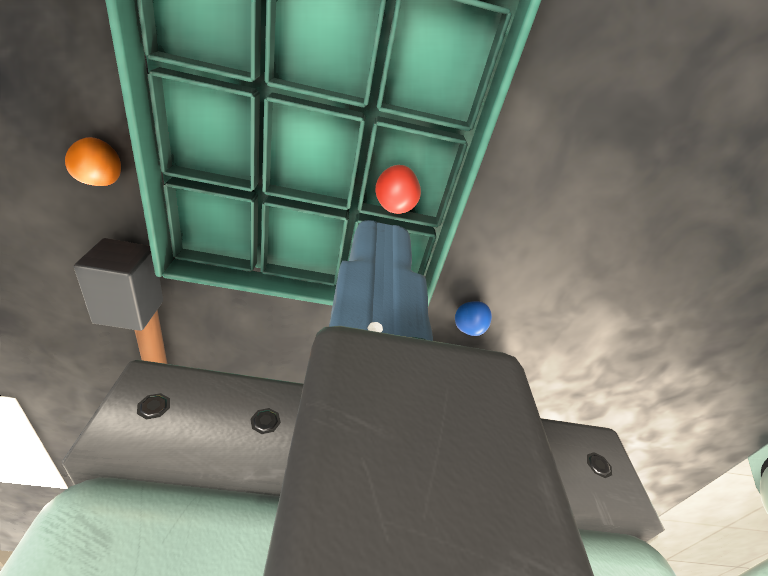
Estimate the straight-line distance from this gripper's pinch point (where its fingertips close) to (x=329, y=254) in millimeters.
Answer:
94

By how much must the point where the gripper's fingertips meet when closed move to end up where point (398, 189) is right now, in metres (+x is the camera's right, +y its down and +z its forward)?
(0.010, -0.035, 0.039)

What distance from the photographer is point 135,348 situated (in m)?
0.308

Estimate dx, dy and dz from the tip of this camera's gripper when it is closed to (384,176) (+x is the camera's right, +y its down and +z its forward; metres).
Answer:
(0.003, -0.043, 0.044)

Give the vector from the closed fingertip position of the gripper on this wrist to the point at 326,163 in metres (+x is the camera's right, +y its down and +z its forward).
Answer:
(-0.028, -0.052, 0.053)

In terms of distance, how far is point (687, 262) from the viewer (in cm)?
25.3

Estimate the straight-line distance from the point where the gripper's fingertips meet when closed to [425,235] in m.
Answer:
0.072

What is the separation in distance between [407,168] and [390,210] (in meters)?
0.023

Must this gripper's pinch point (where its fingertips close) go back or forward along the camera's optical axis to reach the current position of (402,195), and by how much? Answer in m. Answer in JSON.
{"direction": "forward", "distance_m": 0.040}

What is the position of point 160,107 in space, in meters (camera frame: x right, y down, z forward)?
(-0.105, -0.085, 0.186)

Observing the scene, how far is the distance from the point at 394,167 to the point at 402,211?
0.073 feet

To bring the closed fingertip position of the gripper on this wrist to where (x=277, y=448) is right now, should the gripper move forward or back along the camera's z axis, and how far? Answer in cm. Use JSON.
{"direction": "back", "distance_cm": 9.5}

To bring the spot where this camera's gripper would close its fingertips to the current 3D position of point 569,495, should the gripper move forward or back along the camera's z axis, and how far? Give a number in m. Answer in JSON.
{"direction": "back", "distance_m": 0.090}

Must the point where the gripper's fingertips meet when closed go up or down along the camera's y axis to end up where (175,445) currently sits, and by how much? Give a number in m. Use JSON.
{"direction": "down", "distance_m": 0.038}

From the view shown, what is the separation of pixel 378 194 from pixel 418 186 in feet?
0.069

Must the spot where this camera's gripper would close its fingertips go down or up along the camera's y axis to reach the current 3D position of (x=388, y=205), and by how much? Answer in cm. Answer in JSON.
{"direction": "up", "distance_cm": 2.8}

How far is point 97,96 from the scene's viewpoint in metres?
0.196

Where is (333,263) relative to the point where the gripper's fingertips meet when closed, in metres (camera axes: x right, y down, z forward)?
(-0.029, -0.002, 0.093)

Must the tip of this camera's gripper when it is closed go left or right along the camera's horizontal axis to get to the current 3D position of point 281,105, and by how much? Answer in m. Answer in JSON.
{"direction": "left", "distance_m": 0.047}

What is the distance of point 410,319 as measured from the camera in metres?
0.108
